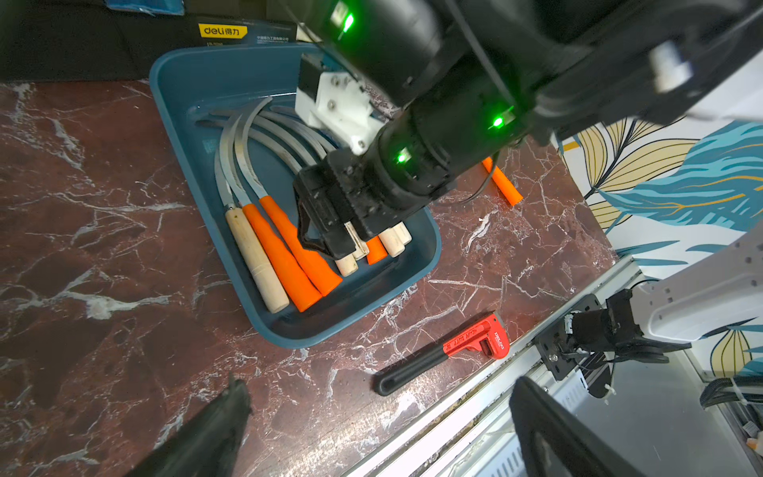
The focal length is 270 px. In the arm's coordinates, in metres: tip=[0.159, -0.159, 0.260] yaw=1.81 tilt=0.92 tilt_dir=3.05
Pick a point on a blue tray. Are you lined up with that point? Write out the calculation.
Blue tray: at (231, 82)
Going straight down, the gripper lands at: (294, 364)
Error right in the picture ≈ -0.125 m
Error up in the picture ≈ 0.333 m
Picture right, in the arm's axes = (cos(yaw), sin(yaw)) = (cos(1.81), sin(1.81)) = (-0.237, 0.972)
Picture up, in the arm's axes = (-sin(yaw), cos(yaw)) = (-0.972, -0.237)
Move = error right × picture right + error up × picture up = -0.125 × (-0.237, 0.972) + 0.333 × (-0.972, -0.237) = (-0.294, -0.200) m
Goal = tip + move = (0.159, -0.159) + (-0.294, -0.200) = (-0.135, -0.359) m
Length of the move = √((-0.294)² + (-0.200)²) = 0.356 m
Lined up (within 0.02 m)? 0.356 ≥ 0.02, so no
